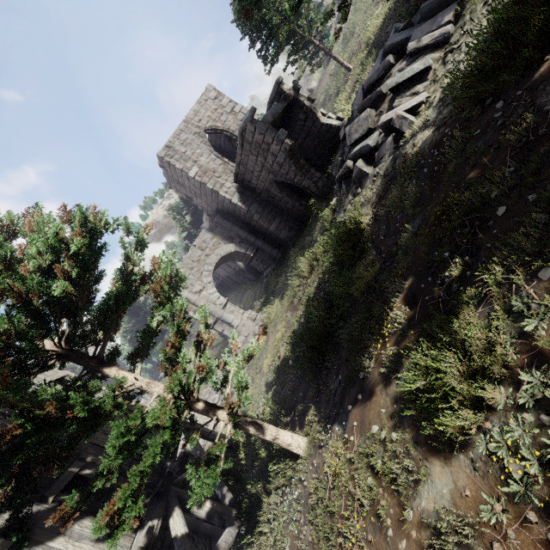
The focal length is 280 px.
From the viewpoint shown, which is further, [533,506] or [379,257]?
[379,257]

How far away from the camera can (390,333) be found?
4.39 m

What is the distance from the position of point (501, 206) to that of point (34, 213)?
8180mm

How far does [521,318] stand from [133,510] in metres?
5.56

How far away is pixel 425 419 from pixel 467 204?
289 cm

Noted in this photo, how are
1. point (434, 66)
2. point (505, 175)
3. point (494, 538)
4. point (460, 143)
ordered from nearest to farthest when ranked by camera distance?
point (494, 538) < point (505, 175) < point (460, 143) < point (434, 66)

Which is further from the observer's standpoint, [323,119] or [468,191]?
[323,119]

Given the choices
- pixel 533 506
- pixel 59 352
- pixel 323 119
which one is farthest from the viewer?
pixel 323 119

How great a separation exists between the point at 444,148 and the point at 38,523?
10241mm

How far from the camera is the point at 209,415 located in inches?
231

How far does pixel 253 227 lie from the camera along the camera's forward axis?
754 inches

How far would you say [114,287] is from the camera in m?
6.31

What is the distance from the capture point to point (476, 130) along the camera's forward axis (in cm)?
452

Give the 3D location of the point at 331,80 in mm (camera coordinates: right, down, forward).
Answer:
(5773, -19963, 28203)

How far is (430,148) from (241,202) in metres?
12.7

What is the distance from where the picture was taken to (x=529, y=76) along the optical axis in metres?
3.89

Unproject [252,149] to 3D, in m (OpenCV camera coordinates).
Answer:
(-1.09, -5.98, 13.16)

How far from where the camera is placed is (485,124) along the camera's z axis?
4.38 m

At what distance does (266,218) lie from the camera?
56.4 ft

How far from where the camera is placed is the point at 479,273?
3262 millimetres

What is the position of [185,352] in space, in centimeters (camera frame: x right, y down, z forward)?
(-163, 141, 498)

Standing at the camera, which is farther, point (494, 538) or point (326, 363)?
point (326, 363)

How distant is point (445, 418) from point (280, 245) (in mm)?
17261
